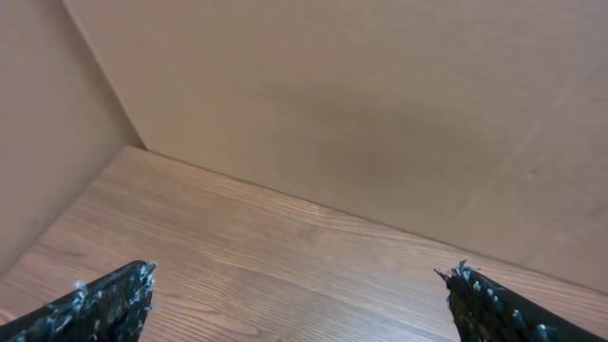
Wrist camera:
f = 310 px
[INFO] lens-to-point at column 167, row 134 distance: 65 cm.
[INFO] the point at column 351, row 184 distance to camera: 55 cm.
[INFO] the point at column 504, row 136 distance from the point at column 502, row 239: 23 cm.
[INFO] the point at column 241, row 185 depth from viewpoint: 67 cm.
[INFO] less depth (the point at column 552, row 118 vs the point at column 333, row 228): The point at column 552, row 118.
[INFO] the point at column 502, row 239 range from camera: 52 cm.
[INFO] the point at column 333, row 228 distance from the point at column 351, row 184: 11 cm.
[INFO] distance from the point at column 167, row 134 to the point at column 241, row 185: 19 cm.
